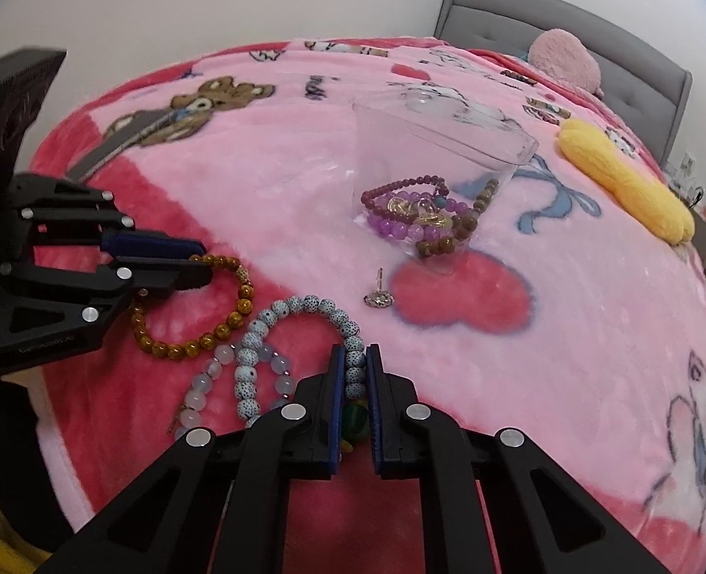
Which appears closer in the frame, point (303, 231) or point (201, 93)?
point (303, 231)

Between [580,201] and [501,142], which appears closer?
[580,201]

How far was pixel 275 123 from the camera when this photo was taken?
273mm

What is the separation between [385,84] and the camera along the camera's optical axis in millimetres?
424

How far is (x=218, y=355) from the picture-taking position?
0.380 ft

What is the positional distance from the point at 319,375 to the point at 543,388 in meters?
0.10

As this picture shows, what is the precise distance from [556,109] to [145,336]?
40.39 inches

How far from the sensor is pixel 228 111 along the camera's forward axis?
0.31m

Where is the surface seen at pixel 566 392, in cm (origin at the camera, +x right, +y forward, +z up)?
(10.4, 11.6, -5.2)

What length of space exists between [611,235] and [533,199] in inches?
4.03

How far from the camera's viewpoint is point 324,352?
0.418 ft

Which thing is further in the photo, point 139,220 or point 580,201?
point 580,201

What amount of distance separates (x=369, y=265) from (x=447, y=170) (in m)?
0.06

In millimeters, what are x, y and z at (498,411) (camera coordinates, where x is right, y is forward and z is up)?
(62, 112, -53)

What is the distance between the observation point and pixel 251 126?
0.27m

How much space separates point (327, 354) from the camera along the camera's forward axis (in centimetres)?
12.7

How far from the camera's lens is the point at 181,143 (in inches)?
9.41

